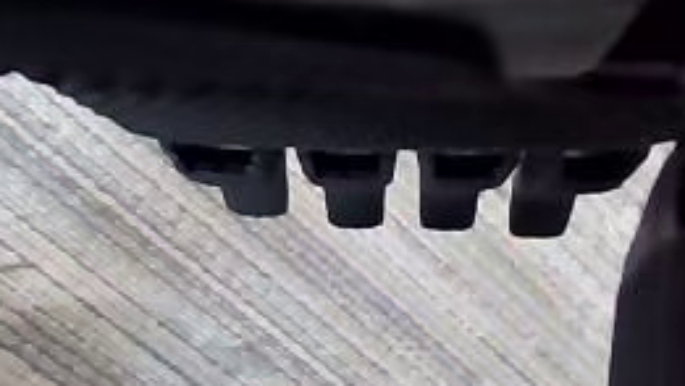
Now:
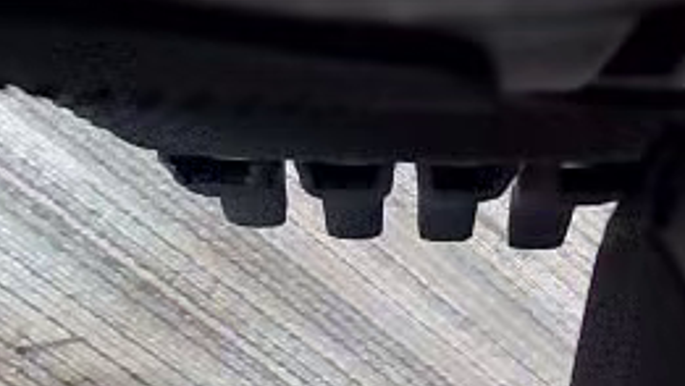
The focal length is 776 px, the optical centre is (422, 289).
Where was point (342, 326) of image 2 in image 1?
[317, 267]
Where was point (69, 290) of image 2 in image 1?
[21, 210]
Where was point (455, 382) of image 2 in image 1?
[431, 331]
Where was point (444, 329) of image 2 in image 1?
[423, 276]
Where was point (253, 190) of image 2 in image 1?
on the gripper
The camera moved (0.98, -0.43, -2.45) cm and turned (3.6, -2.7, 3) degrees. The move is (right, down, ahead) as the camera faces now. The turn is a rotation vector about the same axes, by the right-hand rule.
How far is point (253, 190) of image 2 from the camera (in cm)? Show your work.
In image 1: it moves with the camera, so can't triangulate
Depth ≈ 11.6 cm
